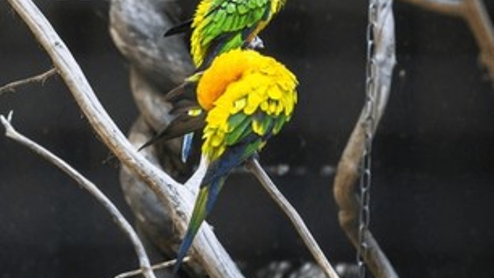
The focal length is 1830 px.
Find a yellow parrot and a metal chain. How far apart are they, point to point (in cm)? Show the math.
Yellow parrot: pixel (238, 120), depth ≈ 198.0 cm
Metal chain: pixel (370, 31), depth ≈ 222.6 cm
Offset across the image ≈ 19.8 cm
Depth offset = 222.6 − 198.0 = 24.6 cm
Straight-line distance = √(offset across the image² + depth offset²) = √(19.8² + 24.6²) = 31.6 cm
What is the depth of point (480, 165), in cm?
267.9
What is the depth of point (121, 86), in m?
2.73
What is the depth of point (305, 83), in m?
2.68
